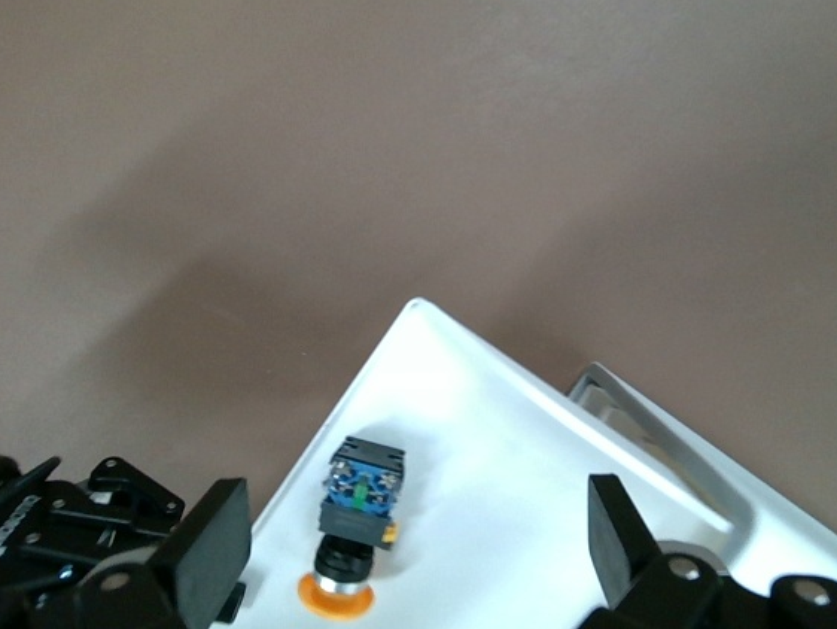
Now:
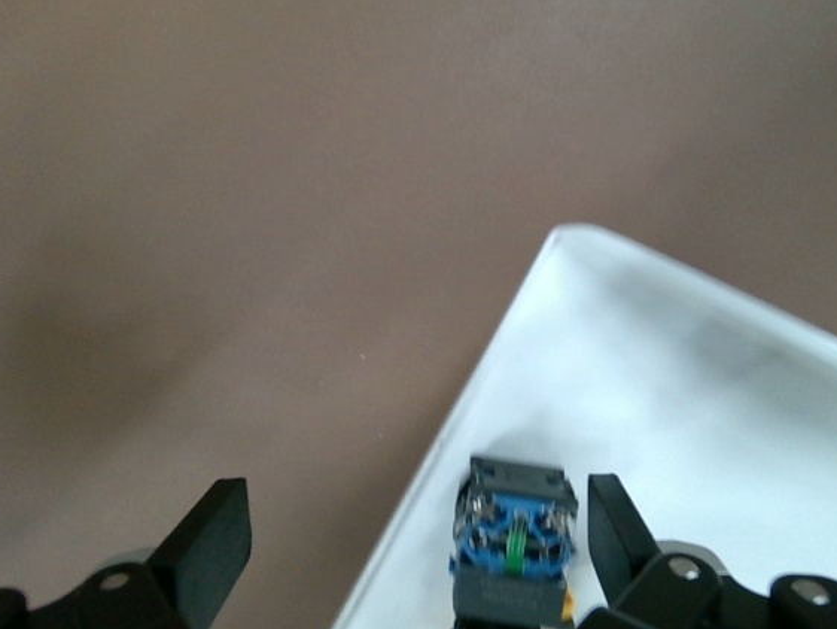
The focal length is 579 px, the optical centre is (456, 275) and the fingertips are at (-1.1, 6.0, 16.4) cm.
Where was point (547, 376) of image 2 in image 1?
[403, 390]
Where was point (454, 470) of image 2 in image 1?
[335, 443]
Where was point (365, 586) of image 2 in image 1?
[268, 514]
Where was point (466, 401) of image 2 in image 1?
[345, 402]
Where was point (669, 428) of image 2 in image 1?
[474, 434]
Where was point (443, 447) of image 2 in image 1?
[328, 429]
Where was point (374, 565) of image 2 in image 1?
[275, 501]
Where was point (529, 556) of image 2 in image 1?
[368, 500]
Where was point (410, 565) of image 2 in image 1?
[298, 504]
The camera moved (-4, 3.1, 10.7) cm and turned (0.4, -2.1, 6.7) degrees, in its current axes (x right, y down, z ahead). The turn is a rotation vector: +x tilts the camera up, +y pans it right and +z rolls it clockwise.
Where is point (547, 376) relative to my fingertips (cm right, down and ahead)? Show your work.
Match in image 1: (403, 390)
Lens distortion: small
Corrected for the turn = (403, 390) rotated by (-0.4, 2.1, -6.7) degrees = (438, 398)
Shift in x = 438 − 547 = -109 px
Pixels from centre = 438 − 456 = -18 px
Depth = (focal length × move right − pixels from centre × move ahead) ÷ shift = (579 × (-4) − (-18) × 10.7) ÷ (-109) = (-2316 − (-192.6)) ÷ (-109) = -2123.4 ÷ (-109) = 19.5 cm
Right of the camera = (x − centre x) × depth ÷ focal length = (547 − 456) × 19.5 ÷ 579 = 3.1 cm
Down from the camera = (y − centre y) × depth ÷ focal length = (376 − 275) × 19.5 ÷ 579 = 3.4 cm
Offset = (right, down, depth) − fingertips = (3.1, 3.4, 19.5) − (-1.1, 6.0, 16.4) = (4.2, -2.6, 3.1) cm
If I closed now, would that point be between the fingertips? no
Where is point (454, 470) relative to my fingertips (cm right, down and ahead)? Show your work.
Match in image 1: (335, 443)
Lens distortion: small
Corrected for the turn = (335, 443) rotated by (-0.4, 2.1, -6.7) degrees = (377, 458)
Shift in x = 377 − 454 = -77 px
Pixels from centre = 377 − 456 = -79 px
Depth = (focal length × move right − pixels from centre × move ahead) ÷ shift = (579 × (-4) − (-79) × 10.7) ÷ (-77) = (-2316 − (-845.3)) ÷ (-77) = -1470.7 ÷ (-77) = 19.1 cm
Right of the camera = (x − centre x) × depth ÷ focal length = (454 − 456) × 19.1 ÷ 579 = -0.1 cm
Down from the camera = (y − centre y) × depth ÷ focal length = (470 − 275) × 19.1 ÷ 579 = 6.4 cm
Offset = (right, down, depth) − fingertips = (-0.1, 6.4, 19.1) − (-1.1, 6.0, 16.4) = (1.0, 0.4, 2.7) cm
If I closed now, would that point be between the fingertips? no
